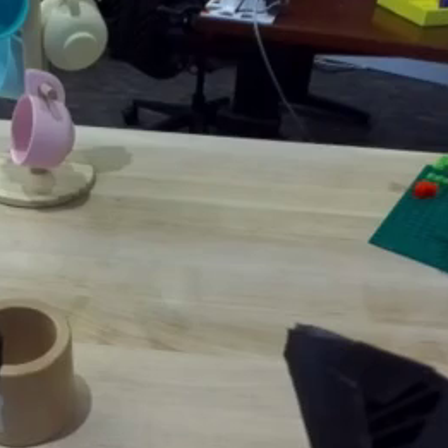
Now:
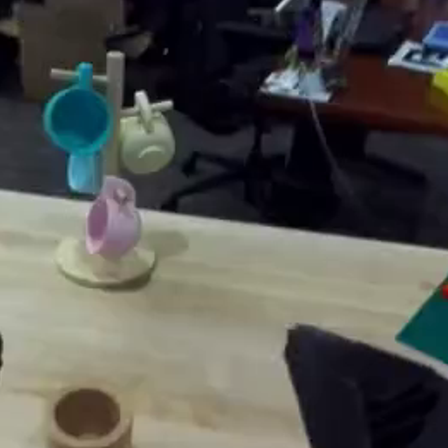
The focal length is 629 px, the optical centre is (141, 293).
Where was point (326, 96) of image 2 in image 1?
[270, 19]
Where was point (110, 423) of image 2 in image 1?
[43, 346]
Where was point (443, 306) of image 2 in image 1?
[417, 206]
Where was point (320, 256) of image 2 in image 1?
[278, 163]
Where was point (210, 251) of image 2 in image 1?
[156, 164]
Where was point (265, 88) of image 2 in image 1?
[205, 12]
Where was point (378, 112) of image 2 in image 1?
[325, 32]
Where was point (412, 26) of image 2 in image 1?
out of view
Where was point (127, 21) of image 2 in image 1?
out of view
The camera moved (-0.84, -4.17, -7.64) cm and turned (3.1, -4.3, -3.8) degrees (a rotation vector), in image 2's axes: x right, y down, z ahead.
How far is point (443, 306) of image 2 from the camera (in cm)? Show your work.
Same point in image 1: (417, 206)
Lens distortion: small
With the camera's turn undone = (417, 206) rotated by (-3.1, 4.3, 3.8) degrees = (478, 258)
Disparity in y = 258 - 306 = -48 px
Pixels from centre = 258 - 293 = -35 px
Depth = (focal length · move down - pixels from centre · move ahead) / disparity = (629 · (-4.17) - (-35) · (-7.64)) / (-48) = (-2622.93 - 267.4) / (-48) = -2890.33 / (-48) = 60.2 cm
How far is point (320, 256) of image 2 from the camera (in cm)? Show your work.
Same point in image 1: (278, 163)
Lens distortion: small
With the camera's turn undone = (278, 163) rotated by (-3.1, 4.3, 3.8) degrees = (334, 207)
Disparity in y = 207 - 256 = -49 px
Pixels from centre = 207 - 293 = -86 px
Depth = (focal length · move down - pixels from centre · move ahead) / disparity = (629 · (-4.17) - (-86) · (-7.64)) / (-49) = (-2622.93 - 657.04) / (-49) = -3279.97 / (-49) = 66.9 cm
